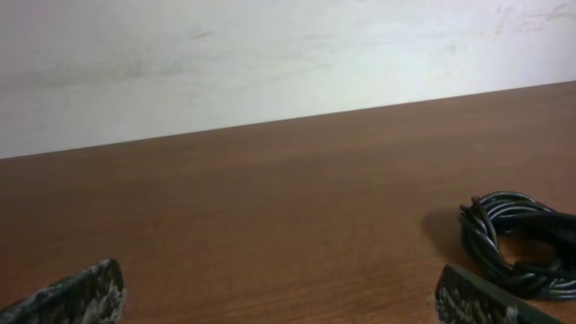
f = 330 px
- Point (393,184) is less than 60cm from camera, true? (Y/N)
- Y
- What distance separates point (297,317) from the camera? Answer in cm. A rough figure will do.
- Close to 27cm.
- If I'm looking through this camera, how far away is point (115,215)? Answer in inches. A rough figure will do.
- About 16in from the camera.
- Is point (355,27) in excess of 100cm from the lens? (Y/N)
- N
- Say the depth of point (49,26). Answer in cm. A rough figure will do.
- Roughly 51cm from the viewpoint.
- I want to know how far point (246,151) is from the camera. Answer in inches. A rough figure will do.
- Maybe 21in.
